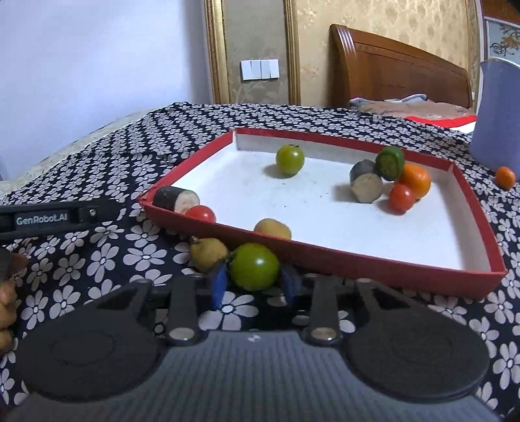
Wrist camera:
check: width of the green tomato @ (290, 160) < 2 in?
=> yes
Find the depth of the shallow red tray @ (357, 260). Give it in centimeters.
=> 13.9 cm
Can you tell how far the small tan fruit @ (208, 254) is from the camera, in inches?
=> 6.6 in
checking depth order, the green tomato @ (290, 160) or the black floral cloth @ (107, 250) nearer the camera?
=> the black floral cloth
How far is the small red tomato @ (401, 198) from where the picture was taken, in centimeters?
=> 20.3 cm
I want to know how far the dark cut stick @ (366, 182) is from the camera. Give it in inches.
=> 8.6 in
